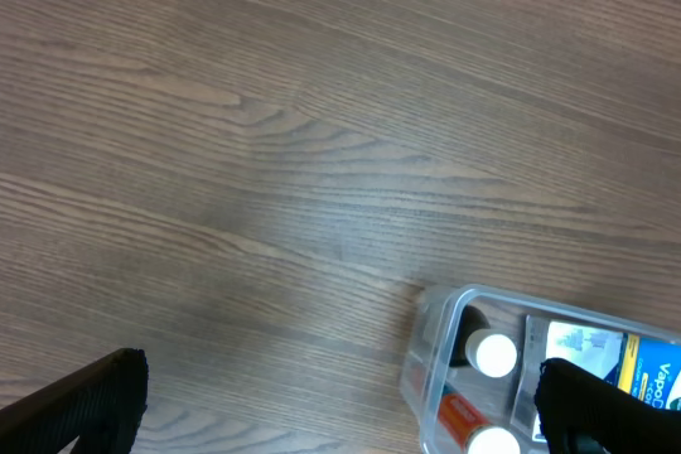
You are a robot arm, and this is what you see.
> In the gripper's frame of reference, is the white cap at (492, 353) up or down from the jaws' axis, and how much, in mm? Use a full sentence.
The up/down move of the end effector in its own frame that lines it up with the white cap at (492, 353) is 128 millimetres down.
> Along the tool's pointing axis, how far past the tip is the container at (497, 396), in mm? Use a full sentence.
Only counting the approach direction, the container at (497, 396) is forward of the fingertip plane by 219 millimetres.
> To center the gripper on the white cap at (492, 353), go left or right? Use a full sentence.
In this image, the white cap at (492, 353) sits on the gripper's right.
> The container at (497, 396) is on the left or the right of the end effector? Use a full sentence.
In this image, the container at (497, 396) sits on the gripper's right.
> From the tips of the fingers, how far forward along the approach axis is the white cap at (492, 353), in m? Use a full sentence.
The fingertips would come level with the white cap at (492, 353) after a forward move of 0.143 metres.
